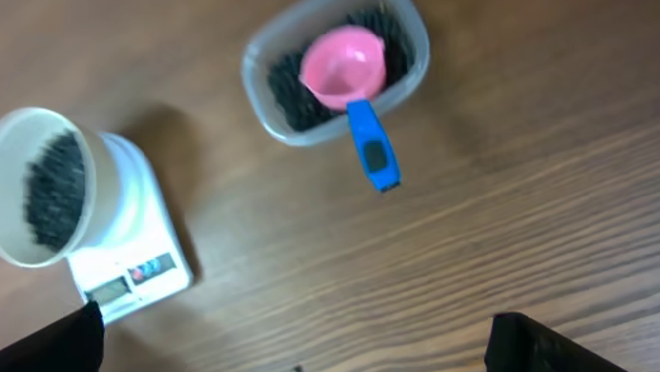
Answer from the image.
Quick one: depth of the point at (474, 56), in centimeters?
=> 39.7 cm
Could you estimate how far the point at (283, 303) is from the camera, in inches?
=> 17.3 in
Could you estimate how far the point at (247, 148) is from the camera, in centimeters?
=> 45.7 cm
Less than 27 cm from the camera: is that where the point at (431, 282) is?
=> nope
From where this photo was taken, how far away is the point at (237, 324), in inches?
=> 17.9 in
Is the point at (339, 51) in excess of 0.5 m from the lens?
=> nope
